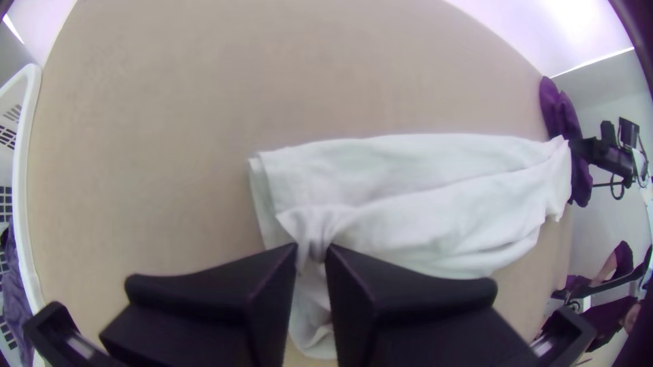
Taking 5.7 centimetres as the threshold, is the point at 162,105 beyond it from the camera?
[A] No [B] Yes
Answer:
[B] Yes
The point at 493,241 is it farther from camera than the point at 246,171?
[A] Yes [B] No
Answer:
[A] Yes
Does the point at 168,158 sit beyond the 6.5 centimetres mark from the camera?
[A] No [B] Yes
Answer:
[B] Yes
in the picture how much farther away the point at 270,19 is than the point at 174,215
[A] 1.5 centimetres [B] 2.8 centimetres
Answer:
[B] 2.8 centimetres
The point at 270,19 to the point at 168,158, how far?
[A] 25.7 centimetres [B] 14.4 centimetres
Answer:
[B] 14.4 centimetres
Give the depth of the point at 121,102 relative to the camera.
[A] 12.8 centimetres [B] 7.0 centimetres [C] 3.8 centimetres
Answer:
[A] 12.8 centimetres
